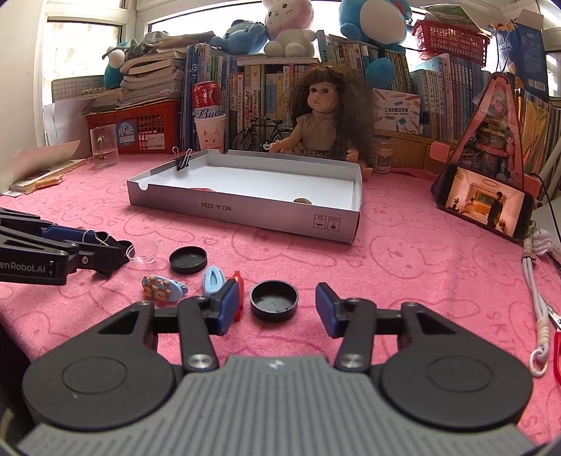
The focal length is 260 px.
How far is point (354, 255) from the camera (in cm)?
24.5
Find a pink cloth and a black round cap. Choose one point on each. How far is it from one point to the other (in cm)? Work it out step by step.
Pink cloth: pixel (412, 250), depth ≈ 25.4 cm
Black round cap: pixel (273, 300), depth ≈ 18.0 cm
Gap in the image plane ≈ 15.0 cm
Depth gap = 25.4 − 18.0 = 7.4 cm
Distance = √(gap in the image plane² + depth gap²) = √(15.0² + 7.4²) = 16.7 cm
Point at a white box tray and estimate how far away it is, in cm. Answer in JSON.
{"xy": [256, 187], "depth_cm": 39.7}
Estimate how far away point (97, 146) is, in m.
0.508
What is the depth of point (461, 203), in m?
0.339
